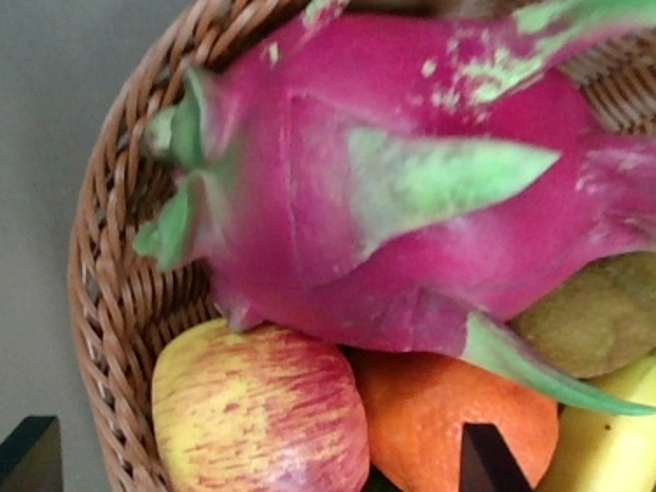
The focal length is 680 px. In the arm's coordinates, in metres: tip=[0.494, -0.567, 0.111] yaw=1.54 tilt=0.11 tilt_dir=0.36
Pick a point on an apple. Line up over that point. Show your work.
Apple: at (261, 436)
Going straight down, the gripper lands at: (263, 421)
Offset right in the image ≈ -0.001 m
Offset up in the image ≈ -0.004 m
Image right, in the arm's axes = (cos(yaw), sin(yaw)) = (cos(1.54), sin(1.54)) = (0.031, 1.000)
Image up, in the arm's axes = (-sin(yaw), cos(yaw)) = (-1.000, 0.031)
Move = offset right × image right + offset up × image up = -0.001 × (0.031, 1.000) + (-0.004) × (-1.000, 0.031) = (0.004, -0.001) m
New position = tip + move = (0.494, -0.567) + (0.004, -0.001) = (0.498, -0.568) m
Length of the move = √(0.004² + (-0.001)²) = 0.004 m
Lined up to begin with (within 0.02 m)? 0.004 < 0.02, so yes
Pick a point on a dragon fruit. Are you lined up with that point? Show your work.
Dragon fruit: at (404, 189)
Going straight down, the gripper lands at: (263, 421)
Offset right in the image ≈ 0.032 m
Offset up in the image ≈ 0.068 m
Image right, in the arm's axes = (cos(yaw), sin(yaw)) = (cos(1.54), sin(1.54)) = (0.031, 1.000)
Image up, in the arm's axes = (-sin(yaw), cos(yaw)) = (-1.000, 0.031)
Move = offset right × image right + offset up × image up = 0.032 × (0.031, 1.000) + 0.068 × (-1.000, 0.031) = (-0.067, 0.034) m
New position = tip + move = (0.494, -0.567) + (-0.067, 0.034) = (0.427, -0.533) m
Length of the move = √((-0.067)² + 0.034²) = 0.075 m
Lined up (within 0.02 m)? 0.075 ≥ 0.02, so no
